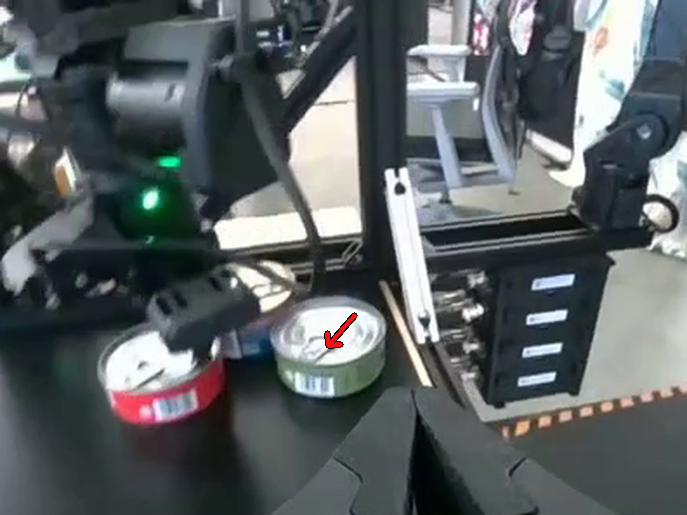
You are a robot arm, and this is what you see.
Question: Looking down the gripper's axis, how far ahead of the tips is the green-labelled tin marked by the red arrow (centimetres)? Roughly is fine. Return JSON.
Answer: {"result_cm": 29}

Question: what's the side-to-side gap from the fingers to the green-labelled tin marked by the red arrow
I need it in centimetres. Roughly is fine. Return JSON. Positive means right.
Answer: {"right_cm": -4}

